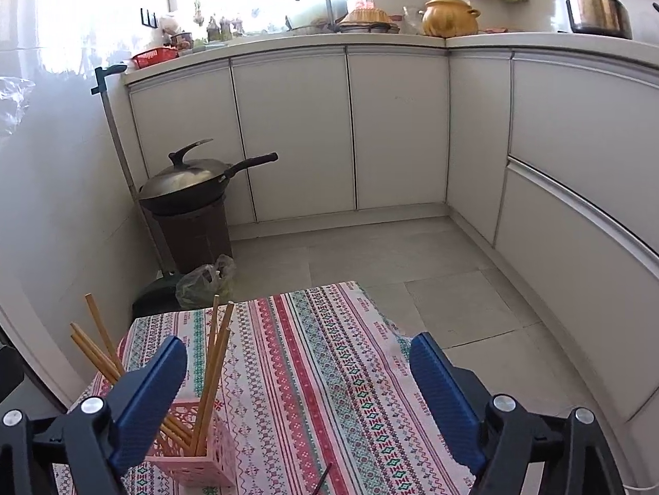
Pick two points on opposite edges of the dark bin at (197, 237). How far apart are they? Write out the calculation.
True span ≈ 21.0 cm
Edges: (167, 244), (227, 228)
Span in the image = √((227 − 167)² + (244 − 228)²) = 62 px
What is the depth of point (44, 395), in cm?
36.9
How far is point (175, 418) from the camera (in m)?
0.300
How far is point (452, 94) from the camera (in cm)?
98.7
